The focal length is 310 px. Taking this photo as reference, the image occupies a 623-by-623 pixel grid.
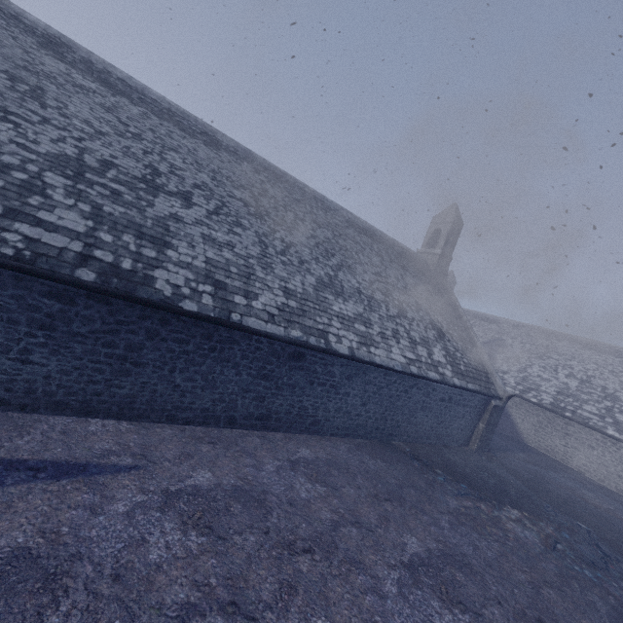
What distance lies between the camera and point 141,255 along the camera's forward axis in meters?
7.17

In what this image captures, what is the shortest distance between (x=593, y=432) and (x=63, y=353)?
26.6 meters

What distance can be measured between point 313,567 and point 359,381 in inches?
236

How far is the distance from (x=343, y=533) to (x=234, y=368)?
4.45 meters

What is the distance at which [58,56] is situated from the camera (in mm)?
9508

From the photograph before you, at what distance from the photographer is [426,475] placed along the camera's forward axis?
34.1 feet

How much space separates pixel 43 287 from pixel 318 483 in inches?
284

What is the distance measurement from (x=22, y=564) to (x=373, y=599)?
489cm

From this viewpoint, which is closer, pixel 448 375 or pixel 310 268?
pixel 310 268

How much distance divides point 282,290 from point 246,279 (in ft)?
4.04

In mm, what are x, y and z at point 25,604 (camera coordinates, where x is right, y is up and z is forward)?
(-3072, -3156, 3350)

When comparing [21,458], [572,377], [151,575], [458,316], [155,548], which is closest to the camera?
[151,575]

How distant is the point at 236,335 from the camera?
26.4 ft

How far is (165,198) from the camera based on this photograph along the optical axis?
8.70 metres

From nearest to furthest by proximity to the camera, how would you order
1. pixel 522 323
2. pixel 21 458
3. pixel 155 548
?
pixel 155 548 → pixel 21 458 → pixel 522 323

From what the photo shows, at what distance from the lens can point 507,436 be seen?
70.8 ft

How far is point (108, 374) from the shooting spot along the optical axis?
678 centimetres

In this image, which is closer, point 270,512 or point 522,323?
point 270,512

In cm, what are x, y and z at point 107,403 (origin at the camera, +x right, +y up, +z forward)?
(-452, -204, 691)

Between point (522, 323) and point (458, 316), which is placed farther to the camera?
point (522, 323)

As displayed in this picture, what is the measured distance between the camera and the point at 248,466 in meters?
7.21

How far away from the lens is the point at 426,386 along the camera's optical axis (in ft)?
41.5

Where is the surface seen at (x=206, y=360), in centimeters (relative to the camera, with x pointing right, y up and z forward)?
(-262, -123, 781)
